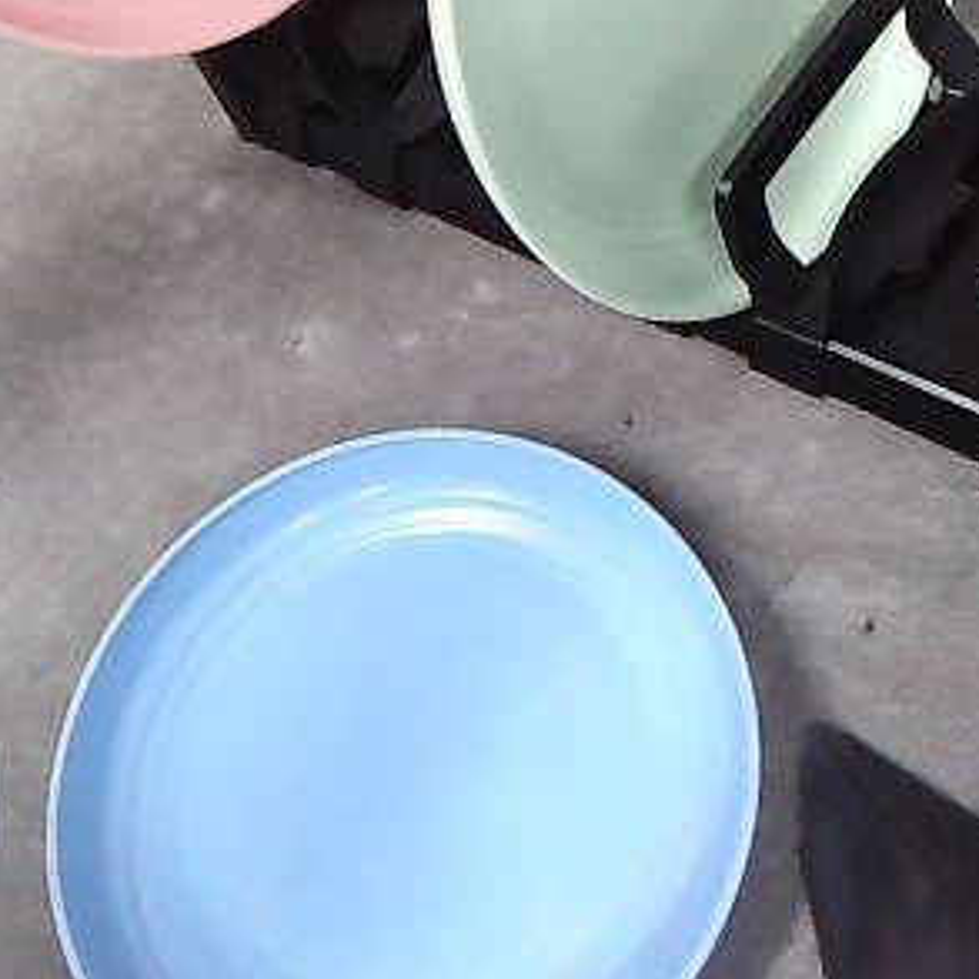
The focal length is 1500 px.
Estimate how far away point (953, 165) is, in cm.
44.8
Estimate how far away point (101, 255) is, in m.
0.576
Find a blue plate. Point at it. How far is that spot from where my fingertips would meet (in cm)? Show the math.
Where the fingertips would meet: pixel (399, 778), depth ≈ 12.3 cm
Blue plate: pixel (402, 790), depth ≈ 41.5 cm
Ahead = object depth - fingertip depth = 41.5 - 12.3 = 29.2 cm
Right of the fingertips ≈ 0.3 cm
Down from the fingertips ≈ 7.4 cm
Straight-line distance = √(ahead² + right² + down²) = √(29.2² + 0.3² + 7.4²) = 30.1 cm
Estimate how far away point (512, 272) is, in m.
0.507
